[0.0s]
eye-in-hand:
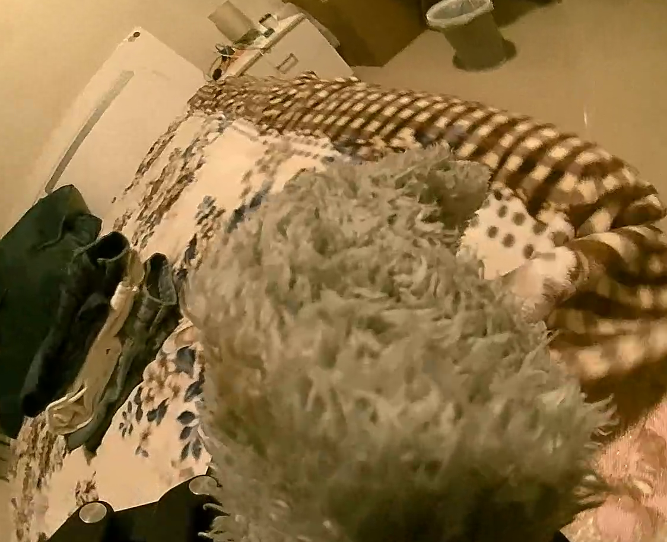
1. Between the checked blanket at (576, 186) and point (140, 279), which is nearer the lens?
The checked blanket at (576, 186).
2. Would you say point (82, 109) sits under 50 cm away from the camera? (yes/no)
No.
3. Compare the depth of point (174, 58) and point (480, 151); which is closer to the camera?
Point (480, 151).
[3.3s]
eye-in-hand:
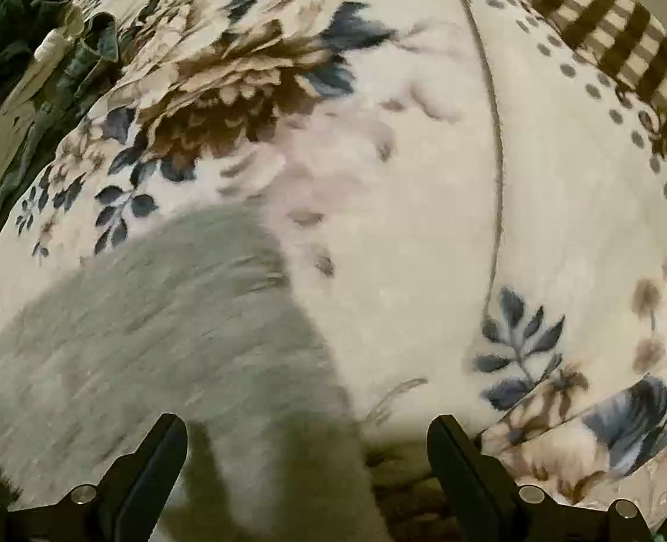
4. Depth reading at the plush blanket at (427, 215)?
13.4 cm.
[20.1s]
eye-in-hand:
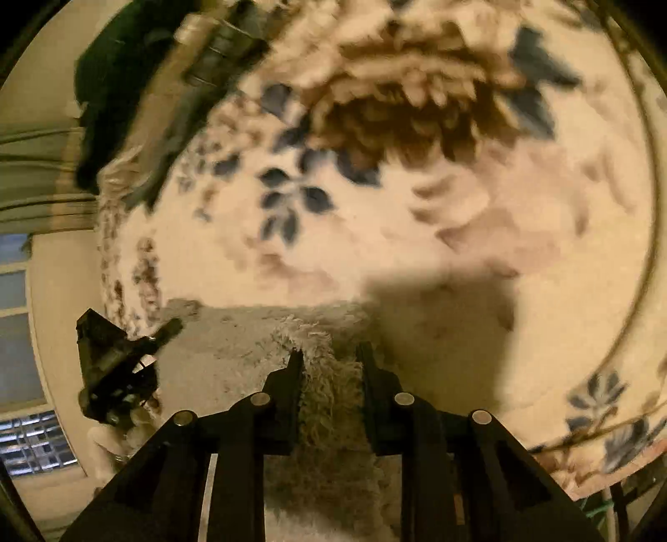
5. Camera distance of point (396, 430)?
6.7 cm.
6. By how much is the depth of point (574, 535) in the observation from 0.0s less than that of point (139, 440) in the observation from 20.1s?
8.6 cm.
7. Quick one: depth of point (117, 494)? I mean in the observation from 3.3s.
6.3 cm.
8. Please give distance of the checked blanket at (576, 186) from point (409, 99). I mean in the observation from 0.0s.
16.5 cm.
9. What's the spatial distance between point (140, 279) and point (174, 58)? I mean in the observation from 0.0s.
139.4 cm.
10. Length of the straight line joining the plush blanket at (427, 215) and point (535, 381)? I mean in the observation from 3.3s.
7.4 cm.
